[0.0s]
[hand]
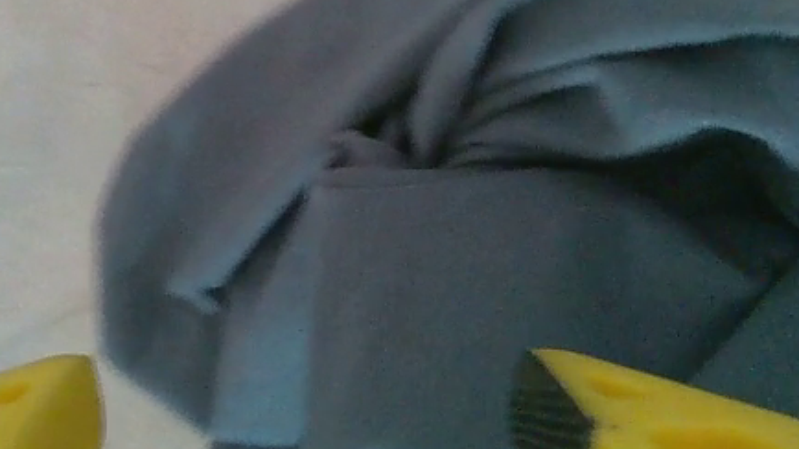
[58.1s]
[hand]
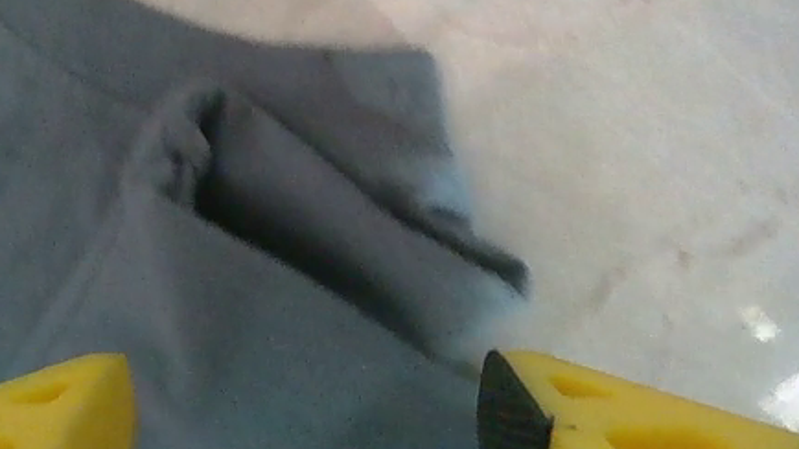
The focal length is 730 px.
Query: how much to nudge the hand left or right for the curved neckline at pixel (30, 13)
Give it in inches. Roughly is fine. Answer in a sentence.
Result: Measured left/right from the fingertips, the curved neckline at pixel (30, 13) sits 3 inches left.
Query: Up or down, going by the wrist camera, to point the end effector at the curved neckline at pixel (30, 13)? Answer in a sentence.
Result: As shown by the wrist cam, the gripper reaches the curved neckline at pixel (30, 13) in aim by moving up.
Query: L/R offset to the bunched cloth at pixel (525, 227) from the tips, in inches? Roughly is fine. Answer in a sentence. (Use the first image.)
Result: The left/right gap between the gripper fingers and the bunched cloth at pixel (525, 227) measures 2 inches right.
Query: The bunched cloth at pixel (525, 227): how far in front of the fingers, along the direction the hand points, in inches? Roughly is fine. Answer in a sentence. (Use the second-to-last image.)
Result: Only counting the approach direction, the bunched cloth at pixel (525, 227) is forward of the fingertip plane by 3 inches.
